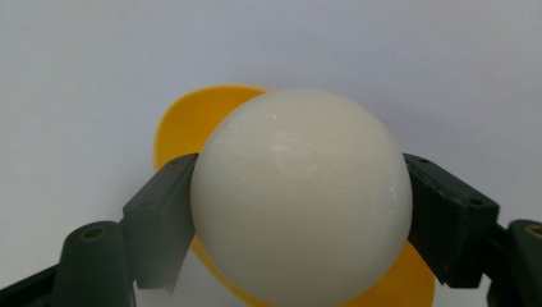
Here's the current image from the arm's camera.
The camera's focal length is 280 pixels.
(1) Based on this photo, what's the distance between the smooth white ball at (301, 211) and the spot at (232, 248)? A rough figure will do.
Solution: About 22 millimeters.
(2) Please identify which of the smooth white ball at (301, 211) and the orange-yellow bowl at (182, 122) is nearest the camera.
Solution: The smooth white ball.
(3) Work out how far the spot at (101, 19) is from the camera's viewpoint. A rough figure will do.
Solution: About 219 millimeters.
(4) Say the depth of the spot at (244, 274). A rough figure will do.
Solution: About 75 millimeters.
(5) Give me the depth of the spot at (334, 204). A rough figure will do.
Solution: About 70 millimeters.
